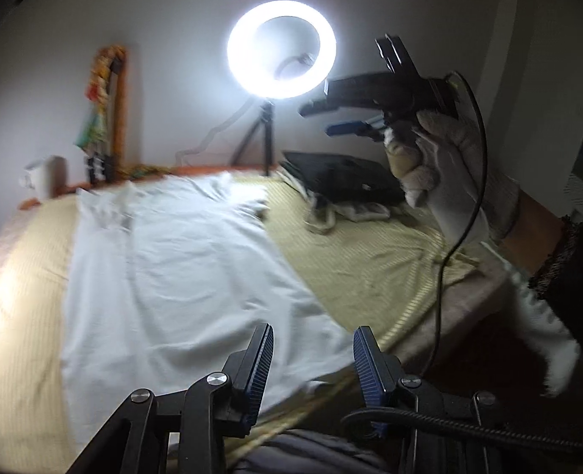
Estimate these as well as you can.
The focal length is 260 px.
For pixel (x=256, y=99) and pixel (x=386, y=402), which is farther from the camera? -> pixel (x=256, y=99)
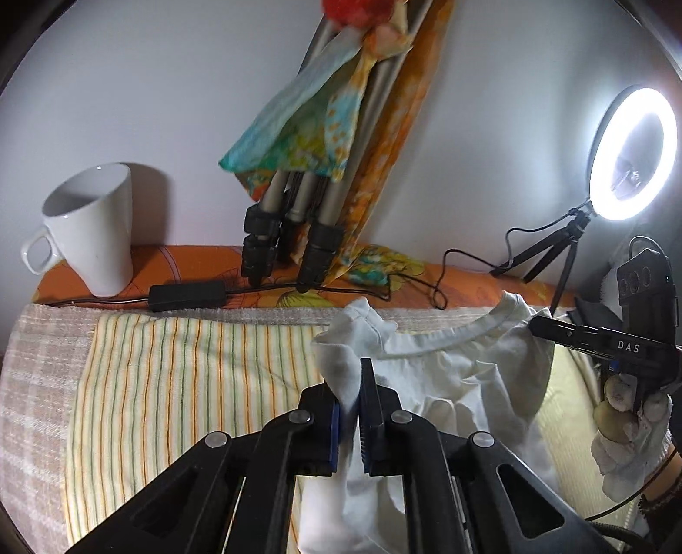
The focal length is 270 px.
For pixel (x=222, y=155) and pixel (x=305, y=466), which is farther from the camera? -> pixel (x=222, y=155)
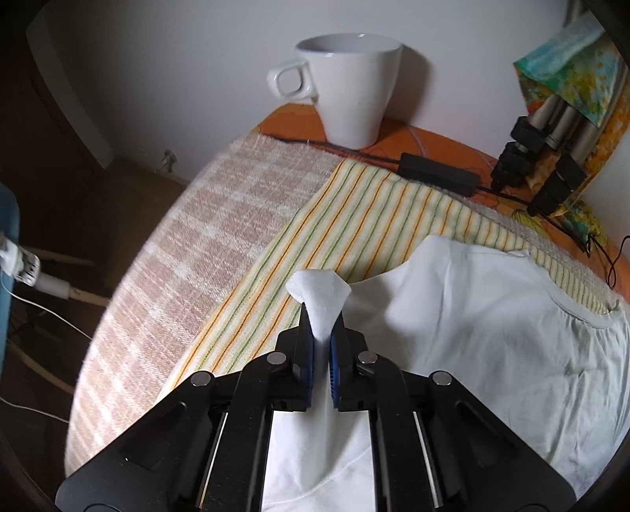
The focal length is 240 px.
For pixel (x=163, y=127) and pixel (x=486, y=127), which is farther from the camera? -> pixel (x=163, y=127)
